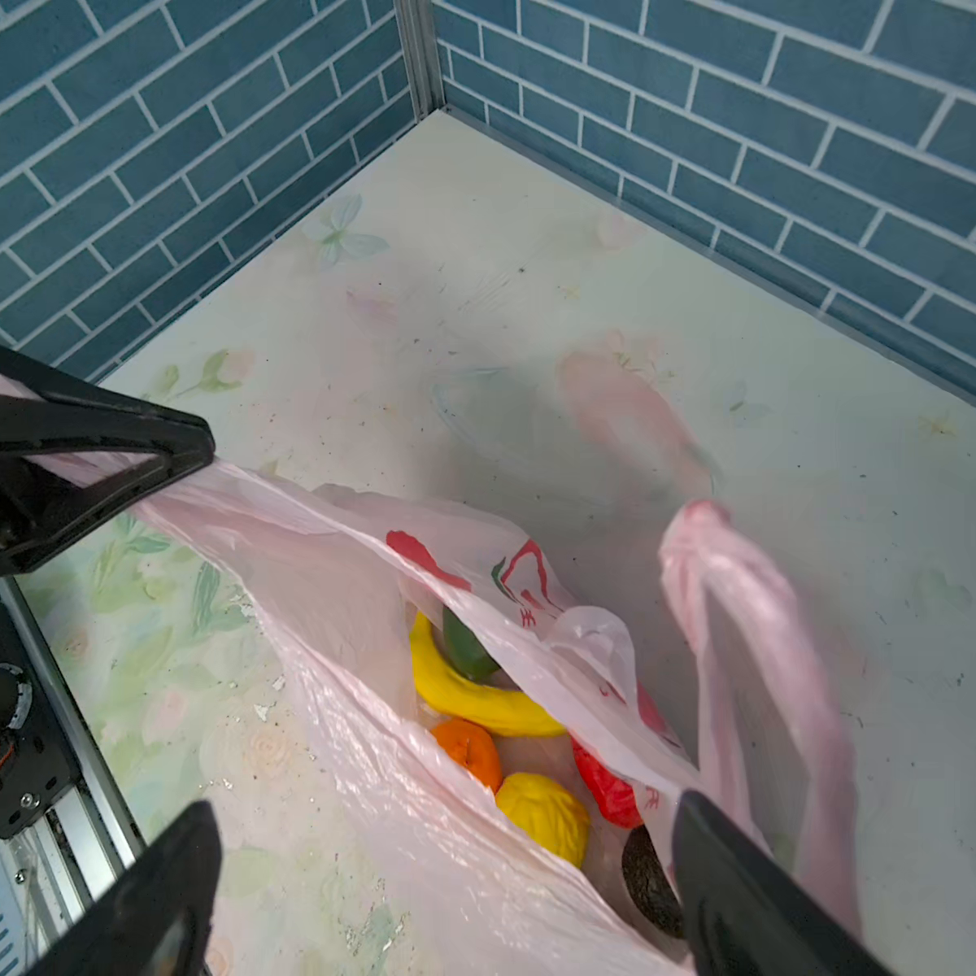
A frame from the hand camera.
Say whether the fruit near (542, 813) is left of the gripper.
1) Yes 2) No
2)
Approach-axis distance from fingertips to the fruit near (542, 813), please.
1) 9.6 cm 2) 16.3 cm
2)
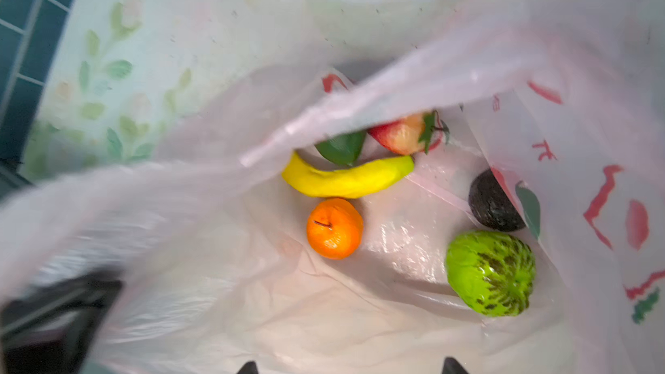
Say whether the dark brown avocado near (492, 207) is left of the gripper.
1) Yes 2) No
2)
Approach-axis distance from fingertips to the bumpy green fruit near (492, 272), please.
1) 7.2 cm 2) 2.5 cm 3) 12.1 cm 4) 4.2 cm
3)
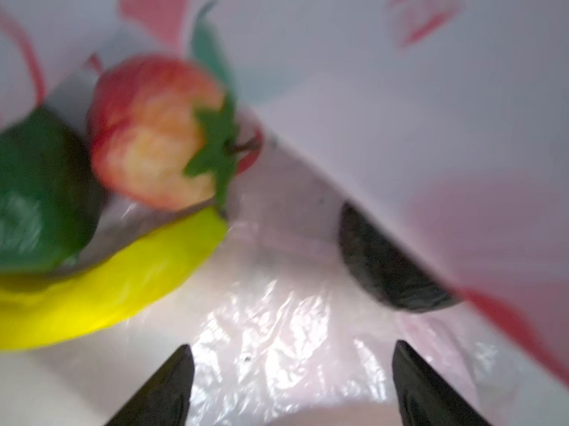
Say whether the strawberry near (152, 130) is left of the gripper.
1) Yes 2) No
1)
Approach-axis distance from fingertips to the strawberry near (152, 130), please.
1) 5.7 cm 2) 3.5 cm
2)
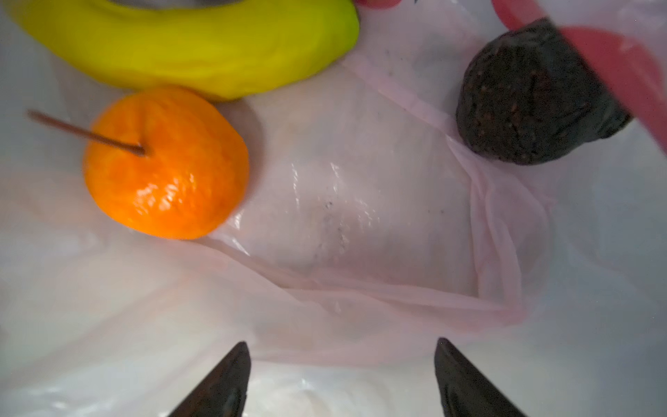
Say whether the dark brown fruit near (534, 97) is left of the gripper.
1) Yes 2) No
2)
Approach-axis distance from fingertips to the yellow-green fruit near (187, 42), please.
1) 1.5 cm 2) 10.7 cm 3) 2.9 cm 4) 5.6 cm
4)
